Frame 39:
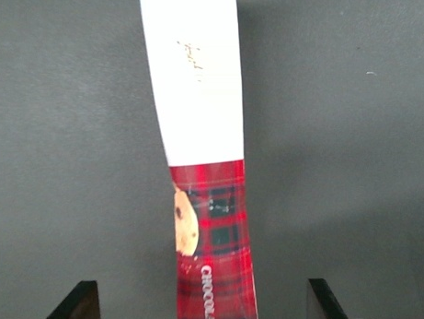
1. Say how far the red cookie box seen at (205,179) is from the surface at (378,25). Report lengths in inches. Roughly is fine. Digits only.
6
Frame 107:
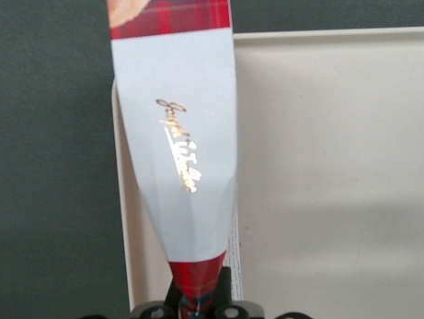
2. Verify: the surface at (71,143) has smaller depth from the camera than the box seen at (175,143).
No.
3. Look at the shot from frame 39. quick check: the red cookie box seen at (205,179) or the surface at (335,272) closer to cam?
red cookie box seen at (205,179)
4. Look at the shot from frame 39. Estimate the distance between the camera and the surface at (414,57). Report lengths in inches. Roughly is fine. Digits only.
9
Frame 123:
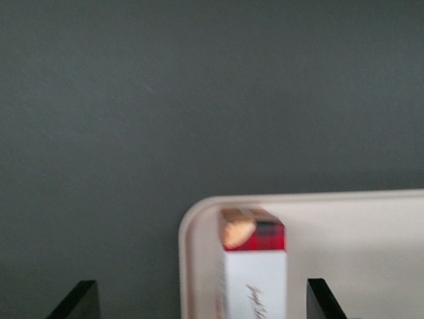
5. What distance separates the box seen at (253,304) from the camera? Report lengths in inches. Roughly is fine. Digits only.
9
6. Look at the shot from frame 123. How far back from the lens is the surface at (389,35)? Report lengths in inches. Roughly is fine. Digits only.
12
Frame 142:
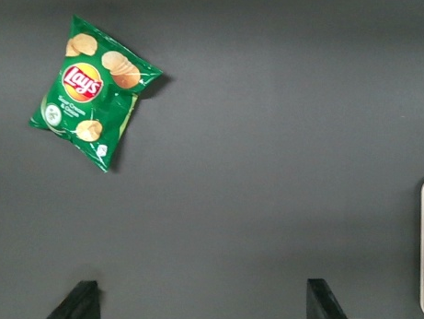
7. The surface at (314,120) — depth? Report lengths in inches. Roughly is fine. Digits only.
24
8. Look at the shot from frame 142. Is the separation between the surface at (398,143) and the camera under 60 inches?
Yes.
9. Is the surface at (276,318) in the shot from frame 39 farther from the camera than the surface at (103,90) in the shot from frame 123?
No.
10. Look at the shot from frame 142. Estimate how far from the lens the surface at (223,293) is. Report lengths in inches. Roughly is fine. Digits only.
25
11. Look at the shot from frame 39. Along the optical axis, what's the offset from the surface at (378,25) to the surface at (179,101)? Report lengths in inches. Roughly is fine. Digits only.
-3
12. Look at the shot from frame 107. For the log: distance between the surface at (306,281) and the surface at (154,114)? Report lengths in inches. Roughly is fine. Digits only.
6
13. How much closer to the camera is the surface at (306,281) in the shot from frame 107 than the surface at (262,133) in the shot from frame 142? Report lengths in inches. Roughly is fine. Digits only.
16
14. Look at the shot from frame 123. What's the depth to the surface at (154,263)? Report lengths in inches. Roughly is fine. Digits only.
12
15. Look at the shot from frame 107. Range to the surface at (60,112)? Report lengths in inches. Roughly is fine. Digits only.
9
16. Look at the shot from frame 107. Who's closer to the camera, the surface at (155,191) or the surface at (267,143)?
surface at (155,191)
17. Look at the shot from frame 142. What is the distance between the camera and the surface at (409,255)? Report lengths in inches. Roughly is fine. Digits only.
24
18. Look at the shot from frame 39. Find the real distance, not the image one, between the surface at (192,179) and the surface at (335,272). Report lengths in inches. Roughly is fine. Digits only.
6
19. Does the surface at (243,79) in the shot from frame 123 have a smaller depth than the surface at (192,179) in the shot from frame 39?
No.
